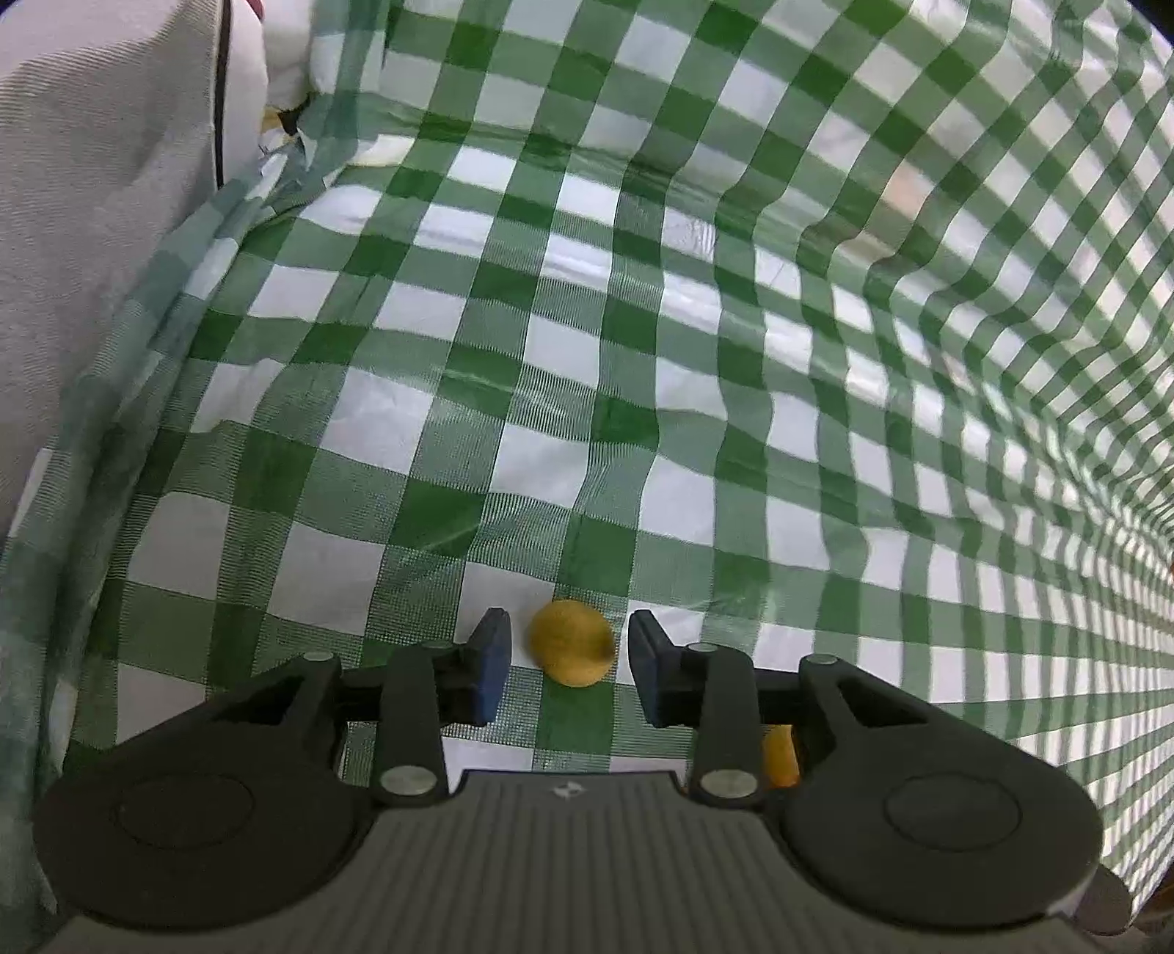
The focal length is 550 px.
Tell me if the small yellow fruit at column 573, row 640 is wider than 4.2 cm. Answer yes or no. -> no
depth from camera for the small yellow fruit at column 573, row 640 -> 16.7 cm
